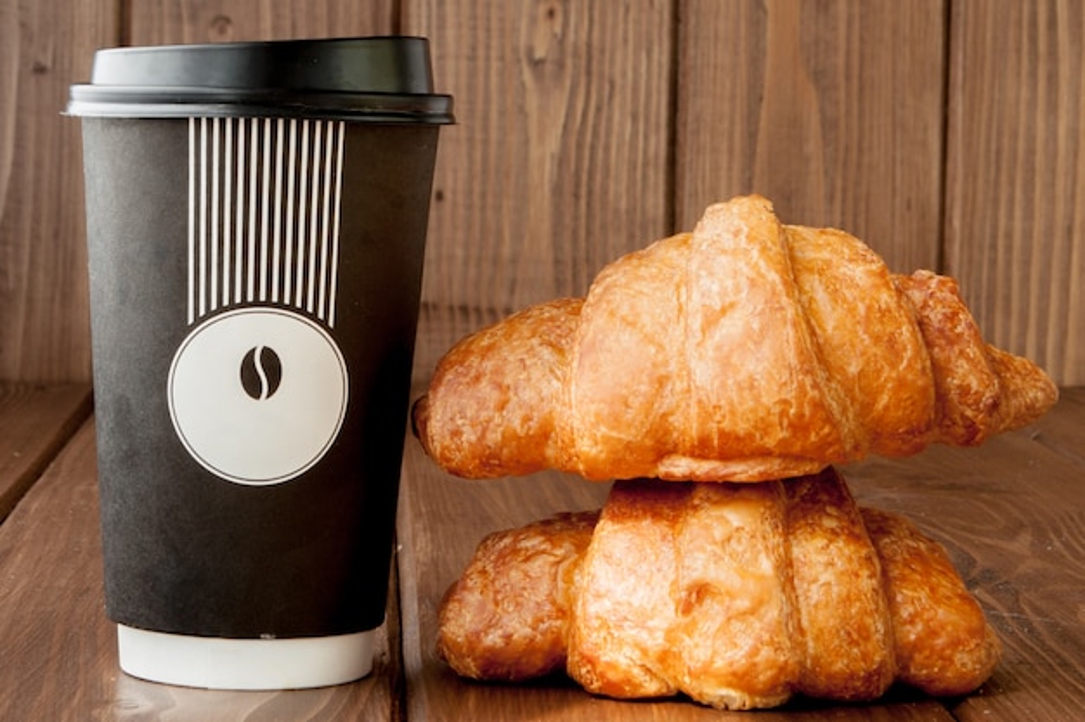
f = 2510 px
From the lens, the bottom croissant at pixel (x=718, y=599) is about 0.579 m away.
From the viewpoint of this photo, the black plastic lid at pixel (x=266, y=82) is 0.575 m away.
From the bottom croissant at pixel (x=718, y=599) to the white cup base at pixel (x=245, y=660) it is 0.115 m.
